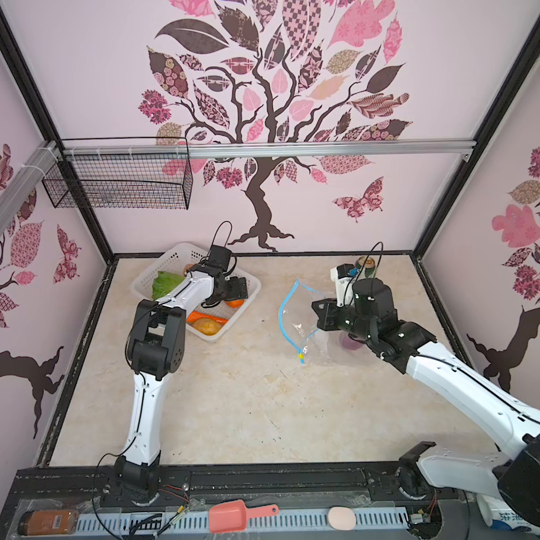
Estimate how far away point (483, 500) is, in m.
0.699
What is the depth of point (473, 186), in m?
0.997
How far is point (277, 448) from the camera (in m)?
0.818
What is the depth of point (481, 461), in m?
0.521
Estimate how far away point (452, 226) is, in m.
1.093
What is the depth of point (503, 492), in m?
0.453
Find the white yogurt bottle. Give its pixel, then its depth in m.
(497, 514), 0.669 m
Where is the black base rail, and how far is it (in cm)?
(283, 486), 77.3 cm
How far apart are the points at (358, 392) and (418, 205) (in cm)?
69.4
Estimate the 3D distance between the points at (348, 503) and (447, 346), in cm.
54.7
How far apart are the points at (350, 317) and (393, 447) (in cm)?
39.7
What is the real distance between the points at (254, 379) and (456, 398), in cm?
54.3
